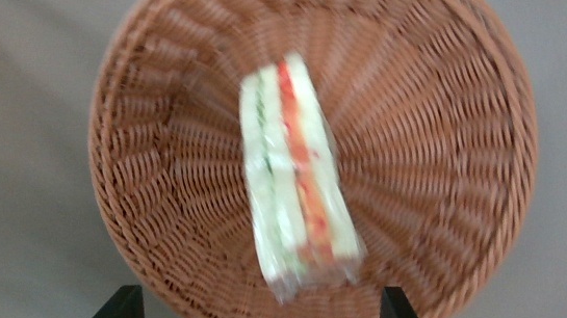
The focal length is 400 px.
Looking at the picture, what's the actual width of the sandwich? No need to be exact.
around 2 in

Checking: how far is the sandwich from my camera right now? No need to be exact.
around 8 in

